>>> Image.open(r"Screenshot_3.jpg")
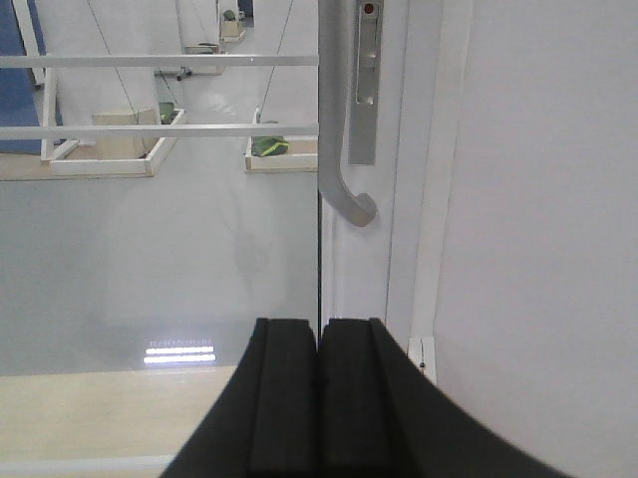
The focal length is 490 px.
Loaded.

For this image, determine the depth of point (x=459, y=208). 53.9 centimetres
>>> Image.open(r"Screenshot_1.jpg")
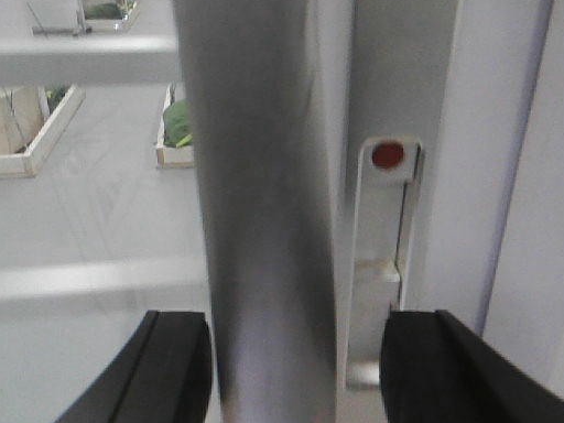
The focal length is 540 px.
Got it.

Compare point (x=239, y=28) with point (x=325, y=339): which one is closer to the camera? Point (x=239, y=28)
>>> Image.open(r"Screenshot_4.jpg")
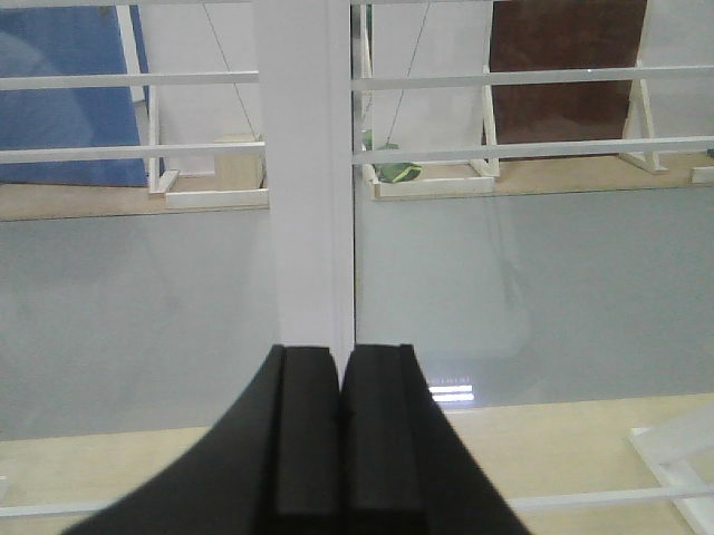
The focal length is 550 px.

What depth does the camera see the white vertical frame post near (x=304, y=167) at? 48.4 centimetres
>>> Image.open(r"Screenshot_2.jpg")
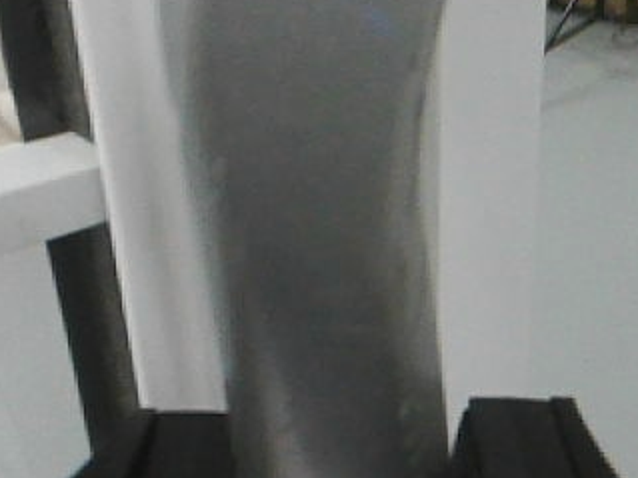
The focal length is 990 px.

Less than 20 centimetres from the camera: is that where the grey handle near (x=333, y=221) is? Yes
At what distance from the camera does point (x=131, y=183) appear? 22.8 centimetres
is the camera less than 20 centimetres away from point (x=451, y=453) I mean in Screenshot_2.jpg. Yes
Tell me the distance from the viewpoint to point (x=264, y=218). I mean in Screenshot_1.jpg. 9.7 centimetres
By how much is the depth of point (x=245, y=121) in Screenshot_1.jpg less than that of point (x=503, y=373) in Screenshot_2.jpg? 19.1 centimetres
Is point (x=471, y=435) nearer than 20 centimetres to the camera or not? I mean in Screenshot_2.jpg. Yes
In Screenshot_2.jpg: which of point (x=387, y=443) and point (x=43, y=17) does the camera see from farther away Point (x=43, y=17)
